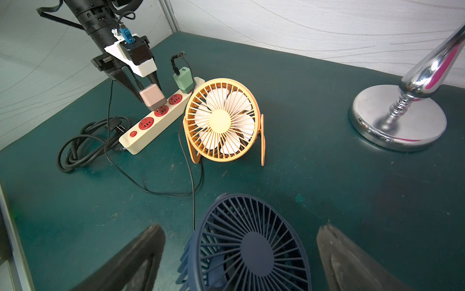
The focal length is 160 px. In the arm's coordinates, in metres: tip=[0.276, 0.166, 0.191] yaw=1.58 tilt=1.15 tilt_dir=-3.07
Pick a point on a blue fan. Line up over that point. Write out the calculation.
Blue fan: at (244, 252)
Spot straight below the gripper: (247, 255)
Gap right in the picture ≈ -0.003 m
Gap up in the picture ≈ 0.002 m
Picture right, in the arm's axes = (cos(yaw), sin(yaw)) = (cos(1.58), sin(1.58)) = (-0.009, 1.000)
Picture up, in the arm's axes = (-sin(yaw), cos(yaw)) = (-1.000, -0.009)
Move = gap right * picture right + gap up * picture up = -0.003 * (-0.009, 1.000) + 0.002 * (-1.000, -0.009) = (-0.002, -0.003) m
New position = tip + move = (0.276, 0.166) + (-0.002, -0.003) = (0.274, 0.163) m
Distance to move = sqrt((-0.002)^2 + (-0.003)^2) = 0.004 m
Lined up before moving (within 0.02 m)? 0.004 < 0.02, so yes
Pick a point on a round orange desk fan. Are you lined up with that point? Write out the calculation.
Round orange desk fan: at (223, 119)
Spot straight below the gripper: (247, 255)
Gap right in the picture ≈ -0.036 m
Gap up in the picture ≈ 0.189 m
Picture right, in the arm's axes = (cos(yaw), sin(yaw)) = (cos(1.58), sin(1.58)) = (-0.009, 1.000)
Picture up, in the arm's axes = (-sin(yaw), cos(yaw)) = (-1.000, -0.009)
Move = gap right * picture right + gap up * picture up = -0.036 * (-0.009, 1.000) + 0.189 * (-1.000, -0.009) = (-0.189, -0.038) m
New position = tip + move = (0.276, 0.166) + (-0.189, -0.038) = (0.087, 0.128) m
Distance to move = sqrt((-0.189)^2 + (-0.038)^2) = 0.193 m
Lined up (within 0.02 m)? 0.193 >= 0.02, so no
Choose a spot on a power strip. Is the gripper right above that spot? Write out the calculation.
Power strip: at (146, 130)
Spot straight below the gripper: (247, 255)
Gap right in the picture ≈ -0.236 m
Gap up in the picture ≈ 0.238 m
Picture right, in the arm's axes = (cos(yaw), sin(yaw)) = (cos(1.58), sin(1.58)) = (-0.009, 1.000)
Picture up, in the arm's axes = (-sin(yaw), cos(yaw)) = (-1.000, -0.009)
Move = gap right * picture right + gap up * picture up = -0.236 * (-0.009, 1.000) + 0.238 * (-1.000, -0.009) = (-0.236, -0.238) m
New position = tip + move = (0.276, 0.166) + (-0.236, -0.238) = (0.040, -0.072) m
Distance to move = sqrt((-0.236)^2 + (-0.238)^2) = 0.335 m
Lined up (within 0.02 m)? 0.335 >= 0.02, so no
